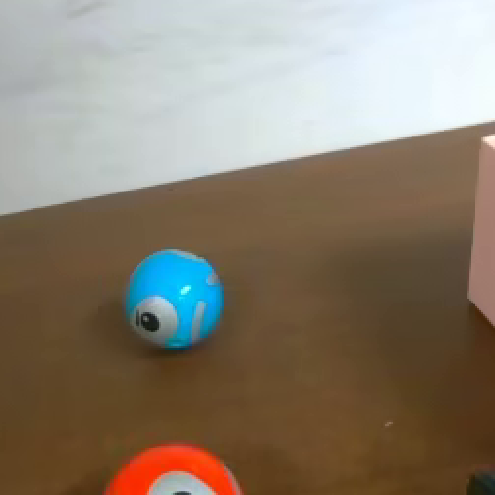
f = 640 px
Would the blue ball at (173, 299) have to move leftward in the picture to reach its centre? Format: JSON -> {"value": "no"}
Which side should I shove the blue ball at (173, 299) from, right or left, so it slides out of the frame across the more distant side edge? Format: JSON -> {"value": "left"}
